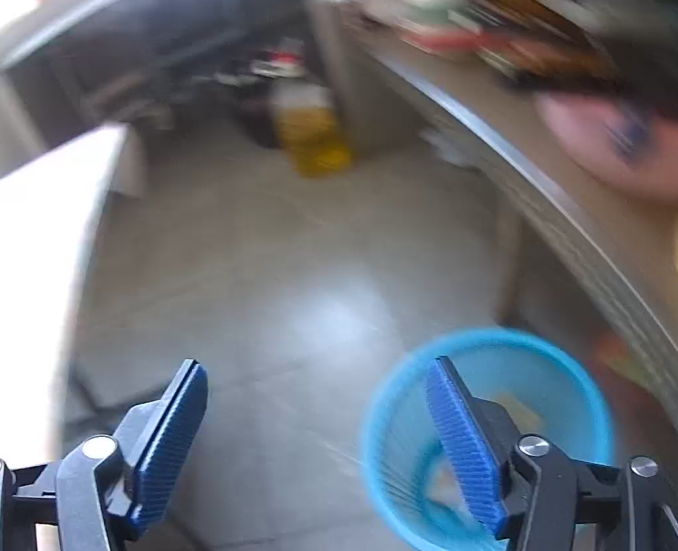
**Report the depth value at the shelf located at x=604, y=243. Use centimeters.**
28.4 centimetres

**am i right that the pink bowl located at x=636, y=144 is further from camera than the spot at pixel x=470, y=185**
no

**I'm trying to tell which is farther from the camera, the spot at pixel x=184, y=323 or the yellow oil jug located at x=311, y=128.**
the yellow oil jug located at x=311, y=128

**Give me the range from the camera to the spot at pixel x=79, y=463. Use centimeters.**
6.0 centimetres

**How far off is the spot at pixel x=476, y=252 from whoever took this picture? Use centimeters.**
76.5 centimetres

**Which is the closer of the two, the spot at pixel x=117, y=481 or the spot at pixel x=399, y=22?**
the spot at pixel x=117, y=481

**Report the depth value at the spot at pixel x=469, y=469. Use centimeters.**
8.1 centimetres

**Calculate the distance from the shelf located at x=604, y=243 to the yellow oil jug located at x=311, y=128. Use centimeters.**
84.3 centimetres

